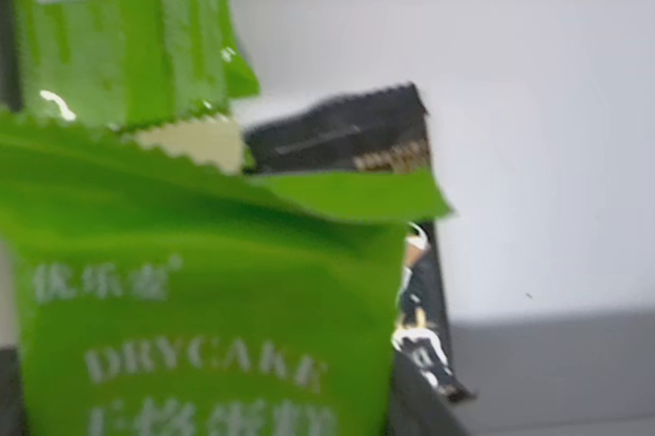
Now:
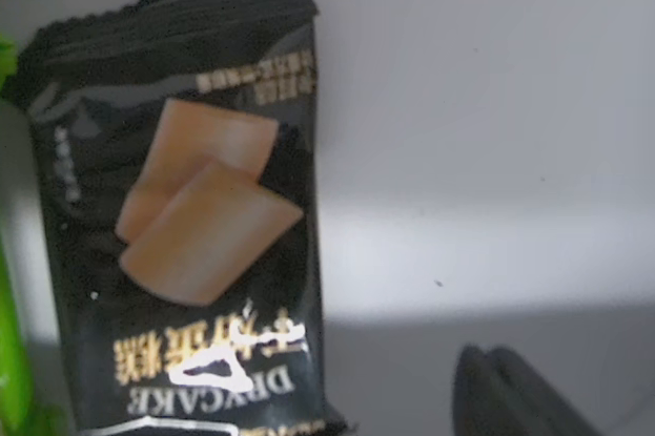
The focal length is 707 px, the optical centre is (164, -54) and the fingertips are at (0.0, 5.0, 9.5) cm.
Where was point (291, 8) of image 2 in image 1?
[409, 111]
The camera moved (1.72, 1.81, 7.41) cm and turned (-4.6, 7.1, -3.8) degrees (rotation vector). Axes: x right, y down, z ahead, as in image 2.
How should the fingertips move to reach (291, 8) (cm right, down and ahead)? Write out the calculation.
In image 1: (409, 111)
Lens distortion: small, but non-square pixels can throw off triangulation
Estimated depth ≈ 10.8 cm
Right of the camera = (x - centre x) * depth / focal length = (291 - 164) * 10.8 / 707 = 1.9 cm
Down from the camera = (y - centre y) * depth / focal length = (8 - (-54)) * 10.8 / 707 = 0.9 cm
From the fingertips = (right, down, depth) - fingertips = (1.9, 0.9, 10.8) - (0.0, 5.0, 9.5) = (1.9, -4.1, 1.3) cm
Between the fingers? no
